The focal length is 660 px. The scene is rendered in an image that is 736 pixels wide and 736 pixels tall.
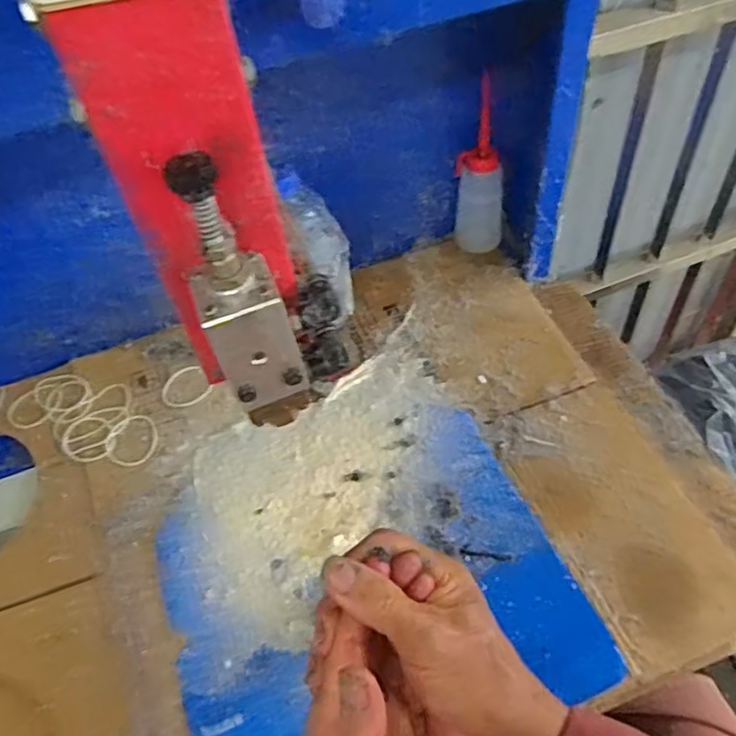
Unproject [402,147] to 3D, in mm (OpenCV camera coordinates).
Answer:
(35, -221, 663)

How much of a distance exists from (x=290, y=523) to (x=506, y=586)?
0.596ft

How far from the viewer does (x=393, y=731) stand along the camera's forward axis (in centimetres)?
33.6

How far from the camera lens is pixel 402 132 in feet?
2.137

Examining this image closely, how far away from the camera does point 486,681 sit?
316 millimetres

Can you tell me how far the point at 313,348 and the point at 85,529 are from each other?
34.8cm

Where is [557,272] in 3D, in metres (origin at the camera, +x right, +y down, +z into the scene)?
(0.284, -0.143, 0.975)

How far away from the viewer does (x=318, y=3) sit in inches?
15.32

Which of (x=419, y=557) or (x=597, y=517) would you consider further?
(x=597, y=517)

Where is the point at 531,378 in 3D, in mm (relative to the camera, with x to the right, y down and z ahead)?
(157, 10, 628)

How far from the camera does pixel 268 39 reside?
42.9cm

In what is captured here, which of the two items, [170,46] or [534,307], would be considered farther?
[534,307]

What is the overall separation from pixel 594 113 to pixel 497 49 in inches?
10.41

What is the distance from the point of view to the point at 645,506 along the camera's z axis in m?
0.543

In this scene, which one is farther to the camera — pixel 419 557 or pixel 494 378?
pixel 494 378

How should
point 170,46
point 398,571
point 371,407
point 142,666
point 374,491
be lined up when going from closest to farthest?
point 170,46 → point 398,571 → point 142,666 → point 374,491 → point 371,407

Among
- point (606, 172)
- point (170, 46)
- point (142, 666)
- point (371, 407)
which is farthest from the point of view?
point (606, 172)

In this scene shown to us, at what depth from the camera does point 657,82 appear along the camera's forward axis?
0.758 metres

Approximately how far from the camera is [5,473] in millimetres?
625

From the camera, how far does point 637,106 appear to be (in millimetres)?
763

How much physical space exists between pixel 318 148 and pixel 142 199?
1.272 feet

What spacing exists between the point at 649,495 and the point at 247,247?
0.419 metres

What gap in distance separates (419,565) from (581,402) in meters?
0.321
